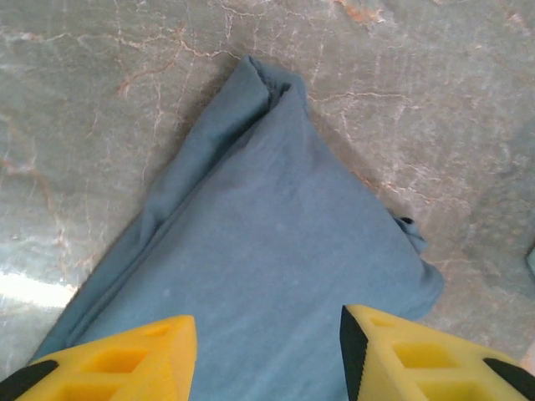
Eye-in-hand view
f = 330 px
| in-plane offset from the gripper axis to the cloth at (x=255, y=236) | Left by 0.7 centimeters, down by 2.4 centimeters. |
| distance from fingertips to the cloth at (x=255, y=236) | 8.8 centimeters. |
